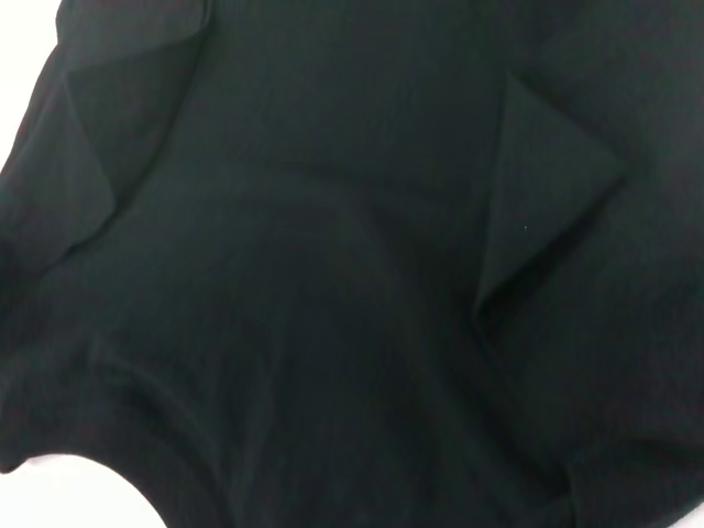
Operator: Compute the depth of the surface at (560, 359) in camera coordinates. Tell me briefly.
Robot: The camera sees the surface at (560, 359) at a depth of 21.8 cm.
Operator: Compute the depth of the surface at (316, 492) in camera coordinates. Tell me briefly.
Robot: The camera sees the surface at (316, 492) at a depth of 25.2 cm.
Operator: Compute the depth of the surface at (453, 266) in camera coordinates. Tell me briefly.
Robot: The camera sees the surface at (453, 266) at a depth of 24.6 cm.
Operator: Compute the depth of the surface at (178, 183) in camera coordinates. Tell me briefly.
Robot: The camera sees the surface at (178, 183) at a depth of 34.2 cm.
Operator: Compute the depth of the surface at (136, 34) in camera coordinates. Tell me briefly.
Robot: The camera sees the surface at (136, 34) at a depth of 38.8 cm.
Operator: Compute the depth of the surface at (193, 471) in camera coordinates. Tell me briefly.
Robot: The camera sees the surface at (193, 471) at a depth of 28.7 cm.
